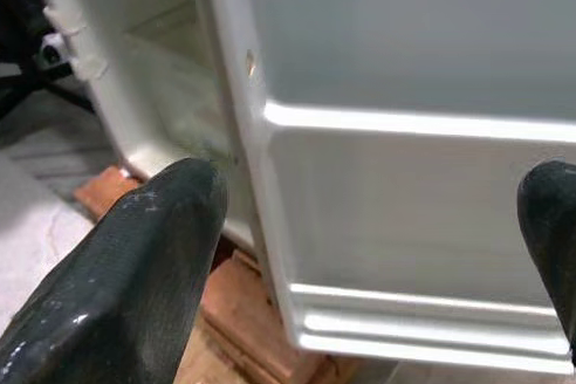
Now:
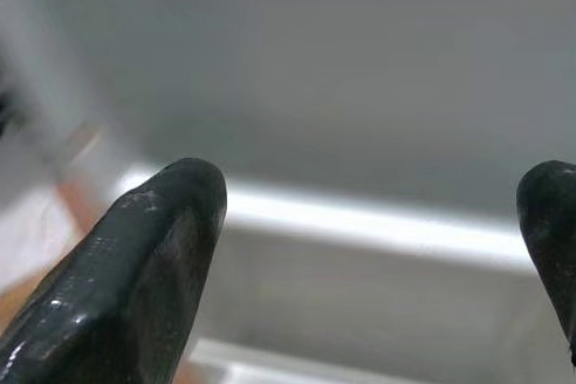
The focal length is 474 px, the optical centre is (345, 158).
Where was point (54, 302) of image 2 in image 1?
on the gripper
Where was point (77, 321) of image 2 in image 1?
on the gripper
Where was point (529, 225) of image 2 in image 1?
on the gripper
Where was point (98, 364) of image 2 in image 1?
on the gripper
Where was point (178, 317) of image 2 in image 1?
on the gripper
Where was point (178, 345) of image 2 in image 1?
on the gripper
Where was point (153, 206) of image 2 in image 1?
on the gripper
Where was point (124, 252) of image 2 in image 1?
on the gripper
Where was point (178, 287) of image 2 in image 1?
on the gripper
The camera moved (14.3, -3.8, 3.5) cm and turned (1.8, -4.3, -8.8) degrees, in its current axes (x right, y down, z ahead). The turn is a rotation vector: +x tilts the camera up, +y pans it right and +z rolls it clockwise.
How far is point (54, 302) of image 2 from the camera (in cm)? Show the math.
Match in image 1: it moves with the camera, so can't triangulate
Depth by eye ~ 5.7 cm
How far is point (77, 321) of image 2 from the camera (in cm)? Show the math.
Match in image 1: it moves with the camera, so can't triangulate
Depth by eye ~ 5.5 cm
